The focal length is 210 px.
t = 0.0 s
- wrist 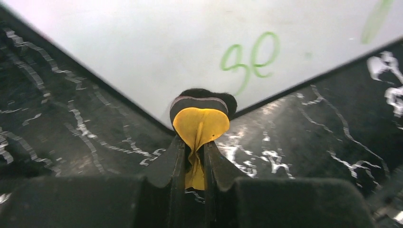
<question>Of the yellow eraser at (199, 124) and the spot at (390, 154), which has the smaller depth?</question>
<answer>yellow eraser at (199, 124)</answer>
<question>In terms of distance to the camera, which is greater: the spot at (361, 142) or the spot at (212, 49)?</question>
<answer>spot at (361, 142)</answer>
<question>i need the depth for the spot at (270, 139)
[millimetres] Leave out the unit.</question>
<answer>165</answer>
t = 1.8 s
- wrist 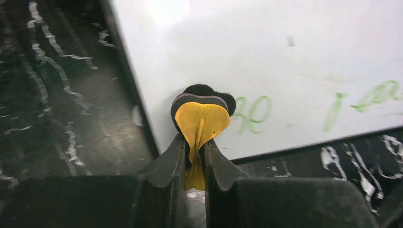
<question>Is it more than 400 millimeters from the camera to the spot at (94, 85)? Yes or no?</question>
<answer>No</answer>
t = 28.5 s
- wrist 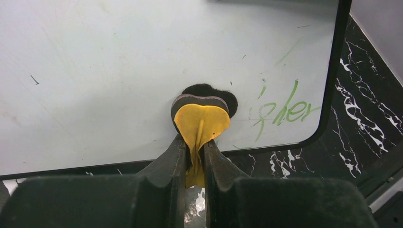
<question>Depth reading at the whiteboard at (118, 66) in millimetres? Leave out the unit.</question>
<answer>124</answer>
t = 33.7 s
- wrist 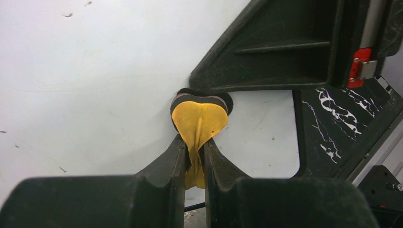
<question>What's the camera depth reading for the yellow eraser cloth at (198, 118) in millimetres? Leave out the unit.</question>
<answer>118</answer>
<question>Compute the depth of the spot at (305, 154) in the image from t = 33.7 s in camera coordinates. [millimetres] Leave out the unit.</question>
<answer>167</answer>
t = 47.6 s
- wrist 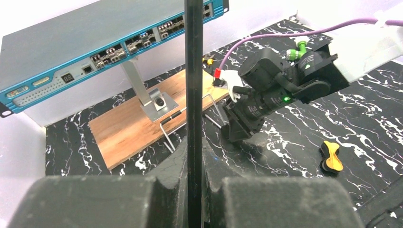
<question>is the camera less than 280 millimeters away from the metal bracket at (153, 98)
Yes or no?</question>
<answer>No</answer>
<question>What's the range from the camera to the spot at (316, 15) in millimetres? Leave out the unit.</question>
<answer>890</answer>
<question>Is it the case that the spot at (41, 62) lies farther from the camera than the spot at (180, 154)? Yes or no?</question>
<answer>Yes</answer>
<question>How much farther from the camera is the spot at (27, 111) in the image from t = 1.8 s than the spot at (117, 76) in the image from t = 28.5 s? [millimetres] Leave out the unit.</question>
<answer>20</answer>
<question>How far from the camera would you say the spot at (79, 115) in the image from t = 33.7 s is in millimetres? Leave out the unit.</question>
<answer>137</answer>
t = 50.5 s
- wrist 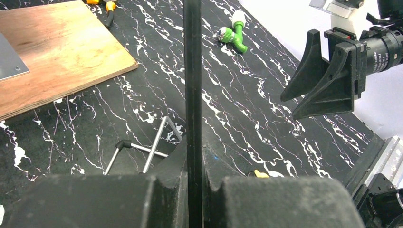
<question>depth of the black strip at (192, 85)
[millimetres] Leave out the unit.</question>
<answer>71</answer>
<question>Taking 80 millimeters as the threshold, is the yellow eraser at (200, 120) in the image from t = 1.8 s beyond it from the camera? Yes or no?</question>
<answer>Yes</answer>
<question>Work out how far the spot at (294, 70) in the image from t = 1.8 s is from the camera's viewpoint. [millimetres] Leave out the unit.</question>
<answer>136</answer>
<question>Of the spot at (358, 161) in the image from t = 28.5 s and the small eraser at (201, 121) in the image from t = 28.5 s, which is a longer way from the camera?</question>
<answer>spot at (358, 161) in the image from t = 28.5 s</answer>
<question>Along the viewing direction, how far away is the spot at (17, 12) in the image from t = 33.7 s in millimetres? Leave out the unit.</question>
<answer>110</answer>
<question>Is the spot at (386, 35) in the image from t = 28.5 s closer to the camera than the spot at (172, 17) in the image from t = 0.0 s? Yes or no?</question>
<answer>No</answer>
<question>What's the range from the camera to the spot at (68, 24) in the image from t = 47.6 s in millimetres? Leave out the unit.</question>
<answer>458</answer>
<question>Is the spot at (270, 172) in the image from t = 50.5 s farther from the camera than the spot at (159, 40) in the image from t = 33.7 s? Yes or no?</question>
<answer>Yes</answer>
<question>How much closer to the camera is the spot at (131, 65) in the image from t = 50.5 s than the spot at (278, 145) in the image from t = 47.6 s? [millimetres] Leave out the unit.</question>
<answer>115</answer>
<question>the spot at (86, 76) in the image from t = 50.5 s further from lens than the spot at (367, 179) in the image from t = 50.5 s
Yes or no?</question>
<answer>No</answer>
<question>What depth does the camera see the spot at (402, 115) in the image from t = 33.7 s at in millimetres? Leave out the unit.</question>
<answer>375</answer>
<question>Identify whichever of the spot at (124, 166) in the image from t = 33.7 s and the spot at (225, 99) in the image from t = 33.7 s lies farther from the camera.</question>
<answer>spot at (124, 166) in the image from t = 33.7 s</answer>
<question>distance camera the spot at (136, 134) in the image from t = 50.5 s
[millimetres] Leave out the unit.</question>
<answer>348</answer>
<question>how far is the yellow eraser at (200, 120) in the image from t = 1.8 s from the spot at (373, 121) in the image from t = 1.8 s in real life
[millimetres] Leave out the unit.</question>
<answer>132</answer>
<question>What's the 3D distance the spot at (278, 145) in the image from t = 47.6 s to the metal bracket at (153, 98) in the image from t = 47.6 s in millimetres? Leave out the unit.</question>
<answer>378</answer>
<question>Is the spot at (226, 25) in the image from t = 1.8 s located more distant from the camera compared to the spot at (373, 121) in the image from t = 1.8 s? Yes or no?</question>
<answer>No</answer>
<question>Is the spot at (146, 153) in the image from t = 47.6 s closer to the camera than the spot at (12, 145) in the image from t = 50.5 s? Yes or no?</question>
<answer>No</answer>
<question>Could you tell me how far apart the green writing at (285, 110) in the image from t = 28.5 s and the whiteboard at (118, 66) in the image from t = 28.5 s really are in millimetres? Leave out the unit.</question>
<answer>111</answer>
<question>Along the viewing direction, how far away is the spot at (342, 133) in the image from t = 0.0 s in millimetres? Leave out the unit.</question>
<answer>168</answer>
